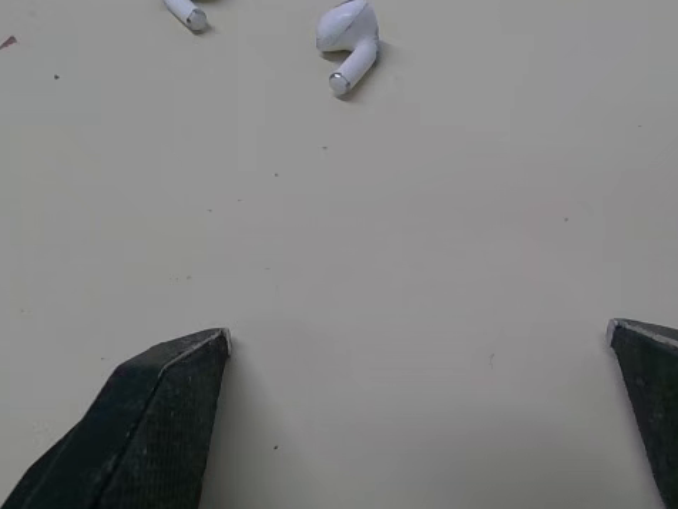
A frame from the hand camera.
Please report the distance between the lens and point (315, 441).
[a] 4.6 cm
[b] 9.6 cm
b
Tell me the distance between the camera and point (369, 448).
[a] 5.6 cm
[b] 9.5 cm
b
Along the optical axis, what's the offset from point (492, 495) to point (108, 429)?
-2.4 cm
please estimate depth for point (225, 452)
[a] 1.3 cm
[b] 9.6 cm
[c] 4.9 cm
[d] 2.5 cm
b
